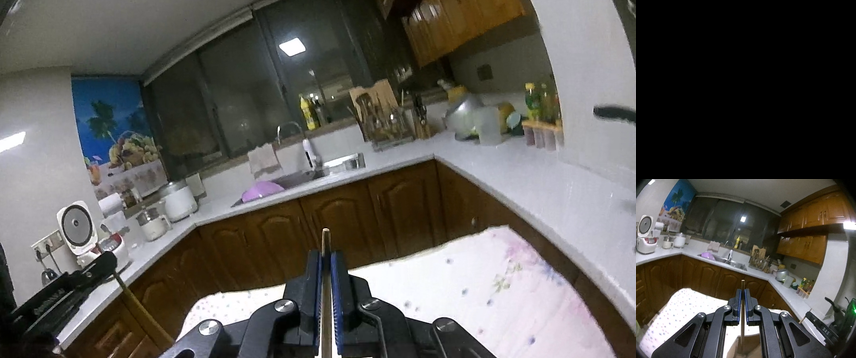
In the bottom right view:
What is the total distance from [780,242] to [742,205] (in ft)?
4.091

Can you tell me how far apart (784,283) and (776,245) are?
3.473ft

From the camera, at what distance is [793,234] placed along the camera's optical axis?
120.7cm

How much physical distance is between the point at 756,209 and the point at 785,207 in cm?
67.7

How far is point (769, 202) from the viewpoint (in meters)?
1.315

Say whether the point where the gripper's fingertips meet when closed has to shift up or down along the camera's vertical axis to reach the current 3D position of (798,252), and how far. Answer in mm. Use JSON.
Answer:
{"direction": "up", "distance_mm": 277}

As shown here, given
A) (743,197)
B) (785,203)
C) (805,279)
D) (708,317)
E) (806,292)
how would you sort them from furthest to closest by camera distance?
(743,197) > (785,203) > (805,279) > (806,292) > (708,317)

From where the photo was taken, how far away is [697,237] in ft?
5.205

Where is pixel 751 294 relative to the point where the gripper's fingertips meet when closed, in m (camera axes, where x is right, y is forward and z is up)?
(0.156, 1.159, -0.359)

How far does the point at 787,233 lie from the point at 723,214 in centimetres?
142.4

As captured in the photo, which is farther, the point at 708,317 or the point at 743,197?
the point at 743,197

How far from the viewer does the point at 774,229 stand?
5.728 ft

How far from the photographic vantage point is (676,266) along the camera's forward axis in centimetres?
102.4

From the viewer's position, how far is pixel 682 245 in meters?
1.253

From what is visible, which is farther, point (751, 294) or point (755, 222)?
point (755, 222)

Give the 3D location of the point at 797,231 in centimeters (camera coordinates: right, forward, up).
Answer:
(87.2, 101.9, 59.9)

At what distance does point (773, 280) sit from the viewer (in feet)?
4.093

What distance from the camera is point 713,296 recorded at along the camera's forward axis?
1265 mm

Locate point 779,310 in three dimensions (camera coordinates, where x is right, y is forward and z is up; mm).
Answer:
(284, 539, -308)

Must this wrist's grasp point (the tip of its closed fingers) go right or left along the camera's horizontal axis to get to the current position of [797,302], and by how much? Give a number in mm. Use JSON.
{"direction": "right", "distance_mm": 555}

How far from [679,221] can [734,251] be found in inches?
60.62

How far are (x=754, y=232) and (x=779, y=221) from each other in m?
0.731

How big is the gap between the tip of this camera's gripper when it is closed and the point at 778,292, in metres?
0.882

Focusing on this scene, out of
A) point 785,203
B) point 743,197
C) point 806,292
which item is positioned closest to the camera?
point 806,292

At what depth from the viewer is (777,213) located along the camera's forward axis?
1.597 meters

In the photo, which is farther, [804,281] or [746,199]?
[746,199]

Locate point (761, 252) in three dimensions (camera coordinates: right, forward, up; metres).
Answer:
(0.355, 1.507, 0.305)
